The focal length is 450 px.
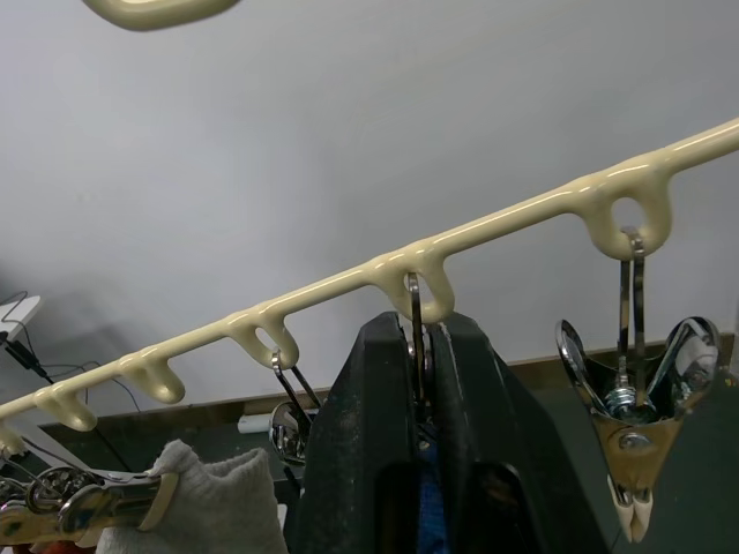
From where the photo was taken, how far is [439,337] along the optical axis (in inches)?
3.36

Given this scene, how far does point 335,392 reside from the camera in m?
0.07

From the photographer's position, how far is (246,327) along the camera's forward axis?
0.11 m

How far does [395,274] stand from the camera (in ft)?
0.32

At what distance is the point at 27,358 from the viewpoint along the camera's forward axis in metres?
0.88

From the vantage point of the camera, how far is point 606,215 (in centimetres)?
8.9

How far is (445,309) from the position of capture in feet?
0.30

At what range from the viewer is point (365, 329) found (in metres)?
0.09
